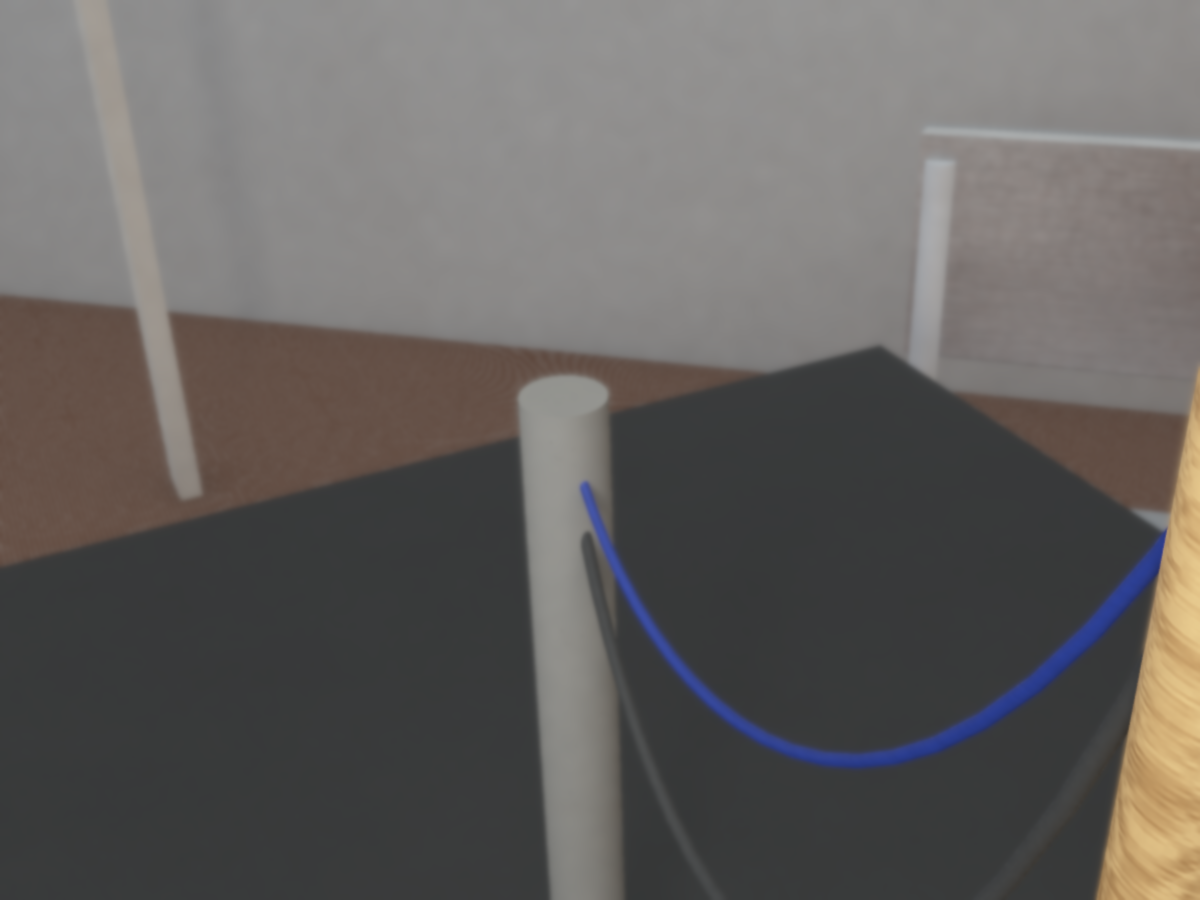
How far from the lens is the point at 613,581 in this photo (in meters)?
0.47

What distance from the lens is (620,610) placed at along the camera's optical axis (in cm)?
82.4

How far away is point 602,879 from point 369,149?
245.0 cm

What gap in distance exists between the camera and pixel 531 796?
0.70m

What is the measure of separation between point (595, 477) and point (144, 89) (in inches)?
106.66

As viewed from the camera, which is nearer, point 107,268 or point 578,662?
point 578,662

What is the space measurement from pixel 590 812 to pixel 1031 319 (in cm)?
103.9

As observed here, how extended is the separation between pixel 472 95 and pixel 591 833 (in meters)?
2.34

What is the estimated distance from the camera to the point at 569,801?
49.8cm

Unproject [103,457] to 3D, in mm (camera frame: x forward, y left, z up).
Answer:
(2597, 880, -13)

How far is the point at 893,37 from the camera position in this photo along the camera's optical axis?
2.44m

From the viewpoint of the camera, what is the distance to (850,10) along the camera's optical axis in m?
2.43

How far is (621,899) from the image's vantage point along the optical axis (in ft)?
1.75

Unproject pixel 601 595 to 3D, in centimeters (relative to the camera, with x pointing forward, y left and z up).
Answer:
(44.7, 0.0, -4.4)

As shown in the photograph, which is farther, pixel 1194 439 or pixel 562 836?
pixel 562 836

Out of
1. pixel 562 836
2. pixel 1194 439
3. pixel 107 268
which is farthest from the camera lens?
pixel 107 268

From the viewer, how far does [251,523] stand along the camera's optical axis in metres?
0.92

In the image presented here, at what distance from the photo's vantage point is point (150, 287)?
7.450 ft

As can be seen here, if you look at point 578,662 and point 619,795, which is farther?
point 619,795

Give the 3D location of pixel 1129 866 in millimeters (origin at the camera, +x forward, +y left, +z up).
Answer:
(217, -78, -62)

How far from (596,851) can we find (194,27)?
258.8 centimetres

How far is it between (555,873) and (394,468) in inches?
19.07

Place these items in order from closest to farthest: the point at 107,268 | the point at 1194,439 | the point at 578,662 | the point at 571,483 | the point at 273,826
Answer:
1. the point at 1194,439
2. the point at 571,483
3. the point at 578,662
4. the point at 273,826
5. the point at 107,268
